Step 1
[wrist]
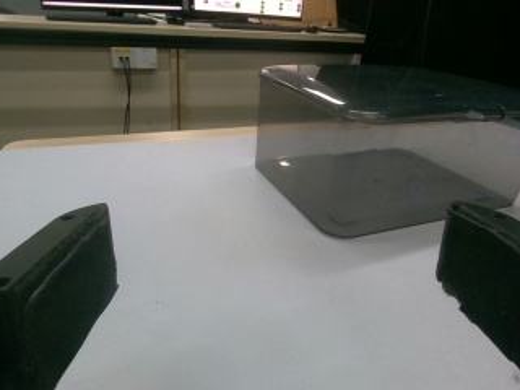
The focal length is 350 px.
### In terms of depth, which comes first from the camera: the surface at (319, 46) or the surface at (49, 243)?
The surface at (49, 243), I think.

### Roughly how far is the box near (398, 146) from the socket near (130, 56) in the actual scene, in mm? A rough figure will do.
Looks like 1306 millimetres.

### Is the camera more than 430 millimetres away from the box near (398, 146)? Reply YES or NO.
NO.

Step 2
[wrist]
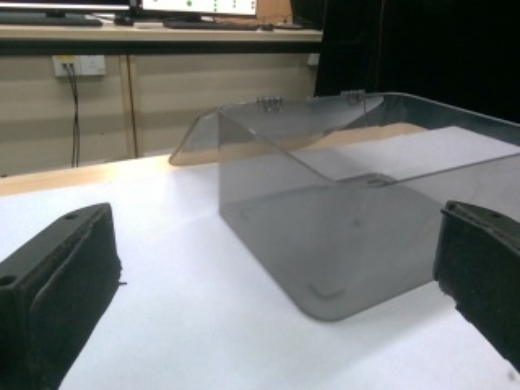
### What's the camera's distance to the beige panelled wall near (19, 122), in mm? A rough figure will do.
The depth is 1189 millimetres.

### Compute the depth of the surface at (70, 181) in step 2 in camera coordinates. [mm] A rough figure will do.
It's 404 millimetres away.

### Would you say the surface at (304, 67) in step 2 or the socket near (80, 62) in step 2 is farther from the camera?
The surface at (304, 67) in step 2, by depth.

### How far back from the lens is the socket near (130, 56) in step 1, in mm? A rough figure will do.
It's about 1304 millimetres away.

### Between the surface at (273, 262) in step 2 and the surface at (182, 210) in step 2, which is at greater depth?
My answer is the surface at (182, 210) in step 2.

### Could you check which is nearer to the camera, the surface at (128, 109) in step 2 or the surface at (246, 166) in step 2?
That would be the surface at (246, 166) in step 2.

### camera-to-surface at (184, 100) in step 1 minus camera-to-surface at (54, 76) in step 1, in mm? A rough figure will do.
Roughly 278 millimetres farther from the camera.

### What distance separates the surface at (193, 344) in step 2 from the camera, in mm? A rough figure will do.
200 millimetres or so.

